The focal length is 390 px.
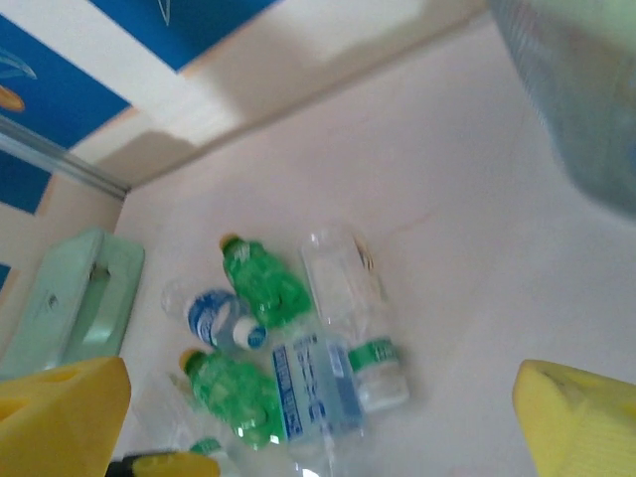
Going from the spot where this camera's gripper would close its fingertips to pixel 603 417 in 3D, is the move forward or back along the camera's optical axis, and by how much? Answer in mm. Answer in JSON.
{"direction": "back", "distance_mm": 27}

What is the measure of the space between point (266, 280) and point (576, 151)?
279mm

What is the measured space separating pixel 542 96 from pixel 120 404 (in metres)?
0.25

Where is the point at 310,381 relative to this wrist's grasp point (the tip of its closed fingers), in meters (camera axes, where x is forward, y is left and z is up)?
(0.222, 0.006, -0.082)

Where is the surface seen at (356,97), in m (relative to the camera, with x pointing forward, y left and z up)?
(0.513, -0.053, 0.185)

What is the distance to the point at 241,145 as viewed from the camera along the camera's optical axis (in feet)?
2.10

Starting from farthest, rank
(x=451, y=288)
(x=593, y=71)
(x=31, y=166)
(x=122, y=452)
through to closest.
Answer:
(x=31, y=166)
(x=122, y=452)
(x=451, y=288)
(x=593, y=71)

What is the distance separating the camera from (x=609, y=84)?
162mm

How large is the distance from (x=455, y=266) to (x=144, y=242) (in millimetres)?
574

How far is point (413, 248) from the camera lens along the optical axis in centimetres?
37.2

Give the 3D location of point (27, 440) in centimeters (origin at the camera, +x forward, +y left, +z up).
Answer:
(6.4, 4.8, -3.3)

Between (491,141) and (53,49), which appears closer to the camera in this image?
(491,141)

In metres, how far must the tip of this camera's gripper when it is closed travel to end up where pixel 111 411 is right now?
0.05

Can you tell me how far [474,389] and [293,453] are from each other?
0.15 metres

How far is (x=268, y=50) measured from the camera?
0.54 meters

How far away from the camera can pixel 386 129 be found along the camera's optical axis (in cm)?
45.7

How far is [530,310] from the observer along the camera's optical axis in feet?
0.96

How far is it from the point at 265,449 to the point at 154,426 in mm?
125

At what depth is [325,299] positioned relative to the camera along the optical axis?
13.34 inches

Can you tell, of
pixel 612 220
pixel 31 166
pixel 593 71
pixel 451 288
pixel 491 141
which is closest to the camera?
pixel 593 71

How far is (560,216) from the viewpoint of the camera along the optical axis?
304 millimetres

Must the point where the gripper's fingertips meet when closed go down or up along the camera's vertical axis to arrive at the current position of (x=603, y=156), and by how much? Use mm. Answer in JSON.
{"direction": "up", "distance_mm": 80}

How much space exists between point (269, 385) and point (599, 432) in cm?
32.1

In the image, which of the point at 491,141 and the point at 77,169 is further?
the point at 77,169

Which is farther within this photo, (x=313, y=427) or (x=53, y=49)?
(x=53, y=49)

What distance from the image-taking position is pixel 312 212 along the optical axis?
1.562ft

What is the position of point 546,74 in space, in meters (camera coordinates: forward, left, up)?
(0.191, -0.114, 0.081)
